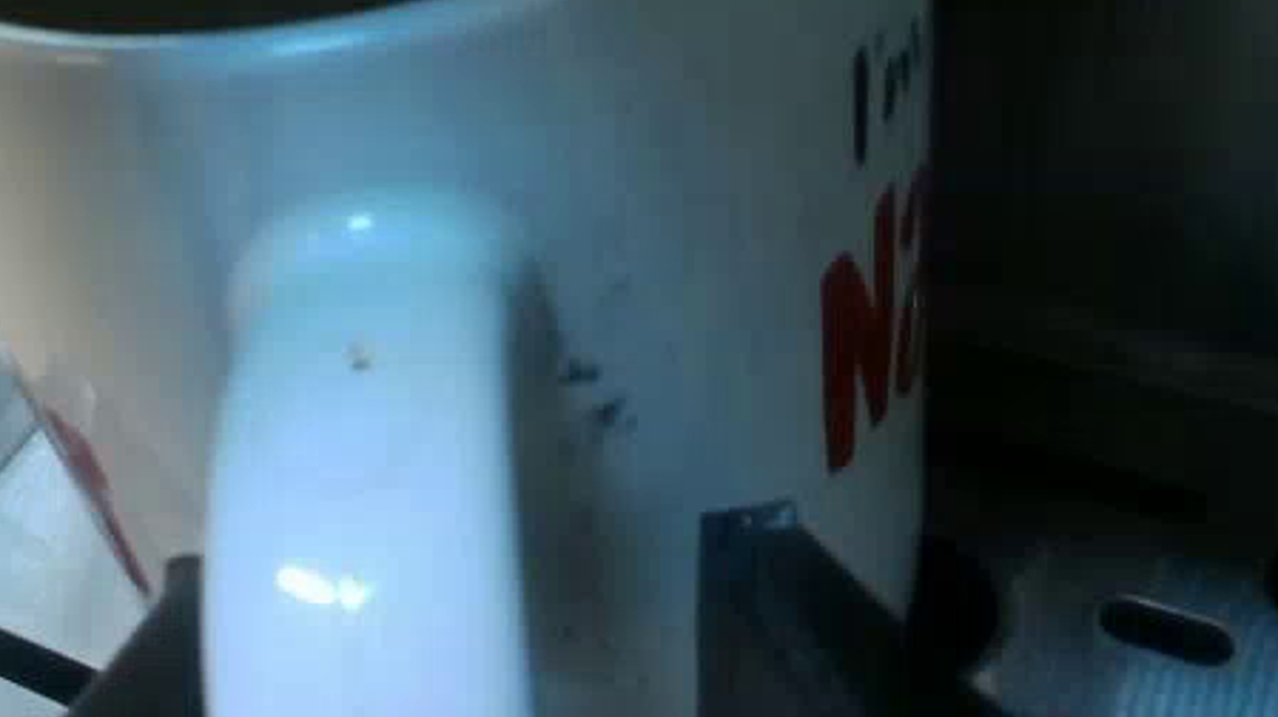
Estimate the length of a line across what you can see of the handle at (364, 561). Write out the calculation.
Real span ≈ 1.5 cm
Edge pixels: (207, 568), (517, 556)
Span in the image = √((517 − 207)² + (568 − 556)²) = 310 px
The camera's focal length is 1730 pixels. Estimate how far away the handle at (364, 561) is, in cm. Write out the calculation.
Distance = focal length × real span / span in the image = 1730 × 1.5 / 310 = 8.4 cm
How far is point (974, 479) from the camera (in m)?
0.181
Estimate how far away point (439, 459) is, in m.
0.087
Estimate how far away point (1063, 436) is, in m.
0.183
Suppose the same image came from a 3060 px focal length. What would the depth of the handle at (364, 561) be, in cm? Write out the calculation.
Distance = focal length × real span / span in the image = 3060 × 1.5 / 310 = 14.8 cm
